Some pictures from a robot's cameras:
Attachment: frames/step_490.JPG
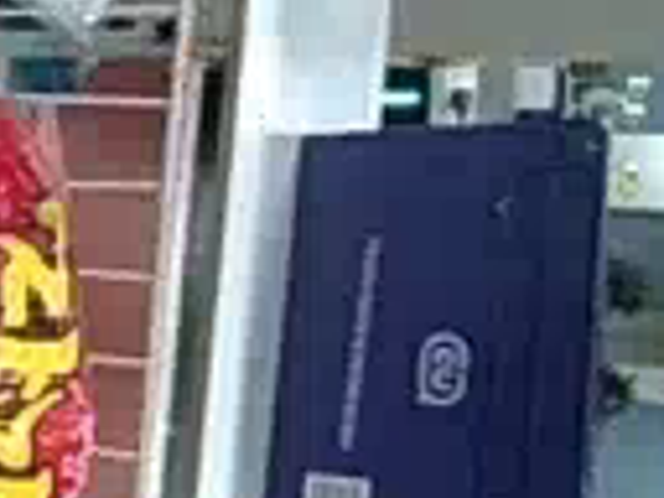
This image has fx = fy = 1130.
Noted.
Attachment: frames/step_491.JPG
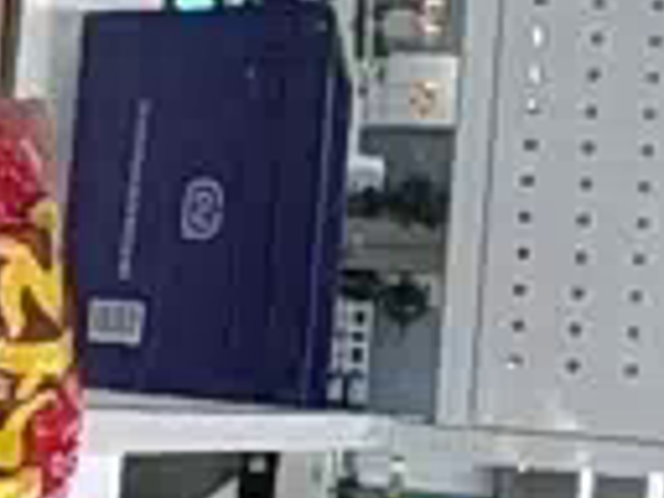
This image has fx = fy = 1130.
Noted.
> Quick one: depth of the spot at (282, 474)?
Close to 330.3 inches.
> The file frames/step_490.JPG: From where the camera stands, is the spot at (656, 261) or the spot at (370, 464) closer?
The spot at (370, 464) is in front.
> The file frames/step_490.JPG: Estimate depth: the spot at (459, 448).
Its depth is about 44.3 inches.
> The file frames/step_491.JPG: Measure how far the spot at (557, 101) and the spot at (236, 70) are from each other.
About 36.1 inches.
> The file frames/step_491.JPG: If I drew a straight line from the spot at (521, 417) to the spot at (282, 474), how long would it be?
It's about 317.4 inches.
